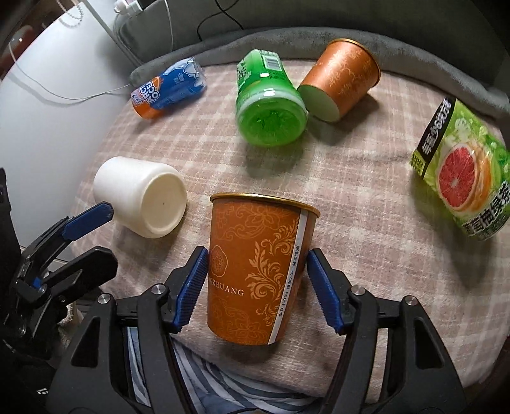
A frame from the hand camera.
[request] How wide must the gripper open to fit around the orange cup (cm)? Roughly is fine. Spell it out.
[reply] Five centimetres
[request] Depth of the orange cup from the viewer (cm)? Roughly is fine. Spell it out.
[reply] Nine centimetres
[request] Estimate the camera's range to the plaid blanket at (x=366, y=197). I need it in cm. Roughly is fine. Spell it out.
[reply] Fifteen centimetres
